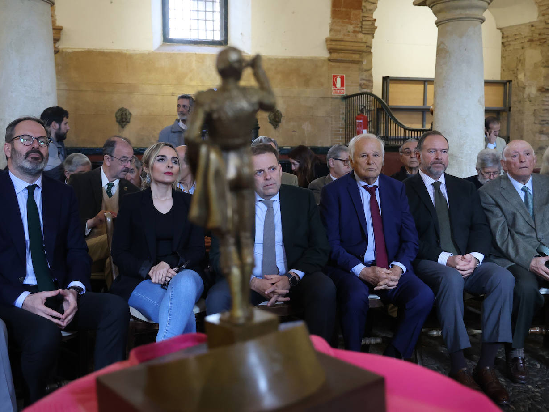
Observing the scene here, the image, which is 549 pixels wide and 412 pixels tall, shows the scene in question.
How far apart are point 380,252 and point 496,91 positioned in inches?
478

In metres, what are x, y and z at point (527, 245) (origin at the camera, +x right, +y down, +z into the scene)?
(1.72, 0.27, 3.81)

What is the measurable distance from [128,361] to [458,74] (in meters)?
6.45

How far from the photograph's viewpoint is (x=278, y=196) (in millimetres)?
3613

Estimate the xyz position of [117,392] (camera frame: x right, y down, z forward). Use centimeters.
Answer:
(-34, 40, 122)

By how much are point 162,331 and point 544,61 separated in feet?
43.5

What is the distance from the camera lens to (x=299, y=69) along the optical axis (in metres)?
11.7

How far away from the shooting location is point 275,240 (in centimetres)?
357

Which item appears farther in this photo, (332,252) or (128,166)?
(128,166)

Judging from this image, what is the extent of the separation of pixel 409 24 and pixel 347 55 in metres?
3.91

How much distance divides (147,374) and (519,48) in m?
15.3

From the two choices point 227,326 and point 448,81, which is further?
point 448,81

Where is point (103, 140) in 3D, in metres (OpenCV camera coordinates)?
(-3.30, -1.26, 10.92)

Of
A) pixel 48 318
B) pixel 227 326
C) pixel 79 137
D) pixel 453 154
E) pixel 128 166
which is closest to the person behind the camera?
pixel 227 326

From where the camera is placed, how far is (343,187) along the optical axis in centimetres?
385

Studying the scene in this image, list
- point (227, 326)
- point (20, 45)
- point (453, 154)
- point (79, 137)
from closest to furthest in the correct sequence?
1. point (227, 326)
2. point (20, 45)
3. point (453, 154)
4. point (79, 137)

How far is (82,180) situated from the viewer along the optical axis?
4.37m

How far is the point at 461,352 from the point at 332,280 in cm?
88

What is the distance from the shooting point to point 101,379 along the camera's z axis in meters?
1.29

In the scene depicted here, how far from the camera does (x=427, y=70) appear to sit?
48.9ft

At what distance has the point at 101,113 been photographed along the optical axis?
10.8 metres

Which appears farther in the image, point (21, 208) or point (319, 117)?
point (319, 117)

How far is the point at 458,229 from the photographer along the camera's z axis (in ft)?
12.9
